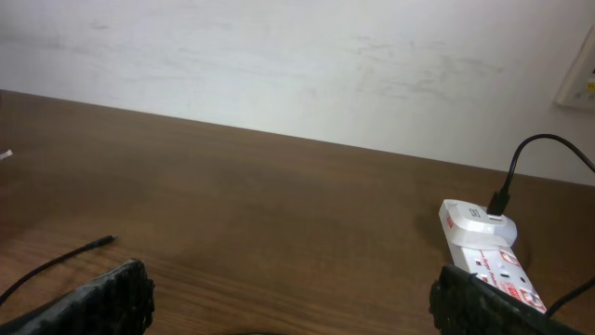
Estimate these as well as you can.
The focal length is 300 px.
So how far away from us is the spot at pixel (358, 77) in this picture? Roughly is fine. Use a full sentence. Relative to the camera, the spot at pixel (358, 77) sits at a depth of 56 cm.
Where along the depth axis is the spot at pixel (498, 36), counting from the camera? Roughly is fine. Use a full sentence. In camera coordinates, the spot at pixel (498, 36) has a depth of 49 cm.
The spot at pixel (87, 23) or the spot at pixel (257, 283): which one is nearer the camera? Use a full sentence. Weighing the spot at pixel (87, 23) against the spot at pixel (257, 283) for camera distance, the nearer is the spot at pixel (257, 283).
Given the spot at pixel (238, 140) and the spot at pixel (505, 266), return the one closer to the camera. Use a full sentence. In the comparison between the spot at pixel (238, 140) and the spot at pixel (505, 266), the closer to the camera is the spot at pixel (505, 266).
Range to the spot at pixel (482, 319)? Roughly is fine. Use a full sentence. The depth at the spot at pixel (482, 319) is 7 cm.
